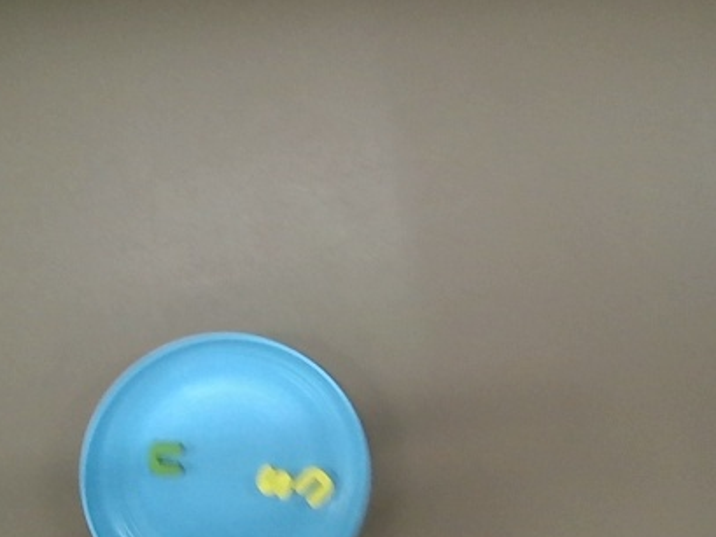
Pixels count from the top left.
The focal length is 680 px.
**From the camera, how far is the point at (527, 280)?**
About 20.5 in

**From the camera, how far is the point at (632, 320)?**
About 20.8 in

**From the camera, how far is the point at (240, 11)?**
About 19.8 in

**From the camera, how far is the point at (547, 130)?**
About 20.9 in

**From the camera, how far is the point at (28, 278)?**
About 18.5 in

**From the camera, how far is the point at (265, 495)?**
About 18.8 in

